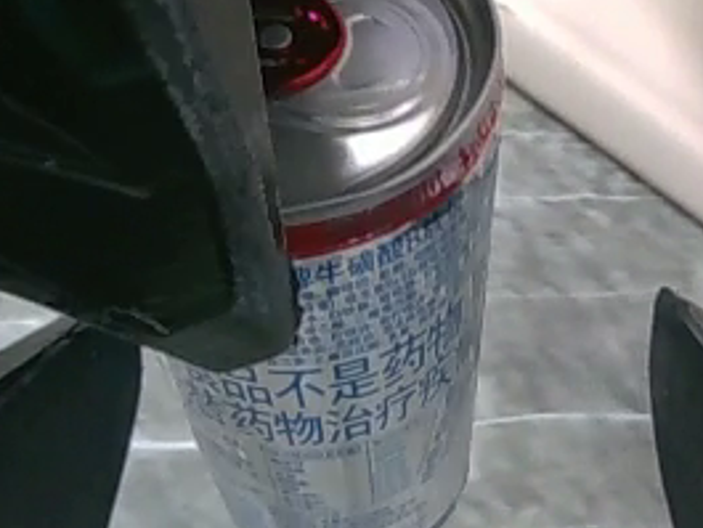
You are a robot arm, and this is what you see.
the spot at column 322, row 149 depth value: 113 mm
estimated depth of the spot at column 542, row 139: 356 mm
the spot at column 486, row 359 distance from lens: 332 mm
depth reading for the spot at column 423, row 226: 117 mm
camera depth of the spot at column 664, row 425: 137 mm
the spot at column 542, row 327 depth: 337 mm
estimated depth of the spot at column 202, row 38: 66 mm
